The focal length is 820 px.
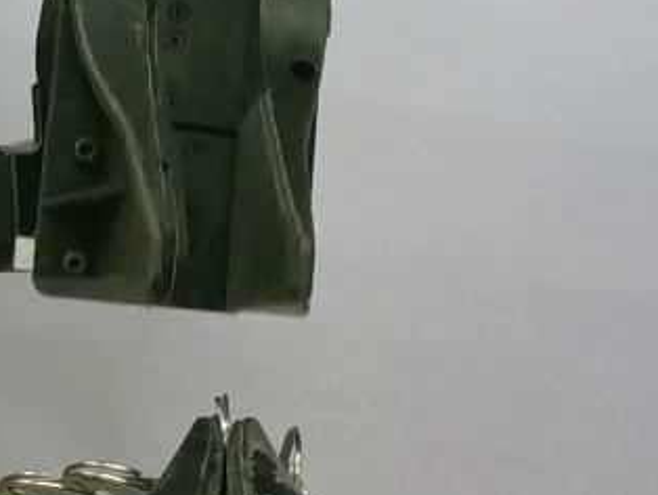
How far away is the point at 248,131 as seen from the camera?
212mm

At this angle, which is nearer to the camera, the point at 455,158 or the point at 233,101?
the point at 233,101

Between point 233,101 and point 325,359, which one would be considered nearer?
point 233,101

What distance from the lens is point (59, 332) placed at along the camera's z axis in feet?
2.537

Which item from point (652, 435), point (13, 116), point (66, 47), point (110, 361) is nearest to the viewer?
point (66, 47)

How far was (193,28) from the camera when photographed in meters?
0.231

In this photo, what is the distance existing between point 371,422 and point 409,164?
26.4 cm

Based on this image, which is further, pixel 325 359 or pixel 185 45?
pixel 325 359

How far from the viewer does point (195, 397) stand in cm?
81.0

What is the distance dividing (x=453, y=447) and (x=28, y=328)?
0.456 m

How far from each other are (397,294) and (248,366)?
164 mm

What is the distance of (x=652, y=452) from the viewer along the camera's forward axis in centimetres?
91.3

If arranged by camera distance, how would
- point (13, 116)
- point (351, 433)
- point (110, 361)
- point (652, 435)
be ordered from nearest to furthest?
point (13, 116) < point (110, 361) < point (351, 433) < point (652, 435)

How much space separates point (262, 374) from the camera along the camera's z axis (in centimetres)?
81.8

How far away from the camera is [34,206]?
33.8 centimetres

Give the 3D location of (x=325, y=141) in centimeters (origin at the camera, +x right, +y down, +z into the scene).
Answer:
(-0.5, -9.7, 78.1)

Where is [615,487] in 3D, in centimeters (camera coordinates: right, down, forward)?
(31.2, 26.4, 91.5)

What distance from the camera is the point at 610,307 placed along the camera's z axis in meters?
0.867

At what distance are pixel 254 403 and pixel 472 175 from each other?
309mm

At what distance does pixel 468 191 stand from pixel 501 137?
0.058m

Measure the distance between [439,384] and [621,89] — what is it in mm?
330

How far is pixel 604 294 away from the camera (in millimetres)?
863

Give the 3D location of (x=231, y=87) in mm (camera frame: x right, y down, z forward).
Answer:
(-27, -44, 229)
